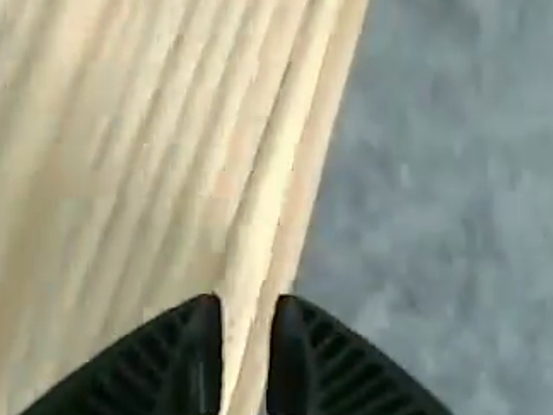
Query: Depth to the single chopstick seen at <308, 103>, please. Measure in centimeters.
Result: 15.9
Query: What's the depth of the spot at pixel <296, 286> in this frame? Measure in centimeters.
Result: 15.5
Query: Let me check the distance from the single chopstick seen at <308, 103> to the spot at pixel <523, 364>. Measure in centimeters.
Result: 6.9
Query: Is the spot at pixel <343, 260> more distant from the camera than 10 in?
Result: no
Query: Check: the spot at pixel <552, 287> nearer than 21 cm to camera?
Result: yes
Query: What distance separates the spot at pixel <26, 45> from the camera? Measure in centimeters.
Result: 15.5
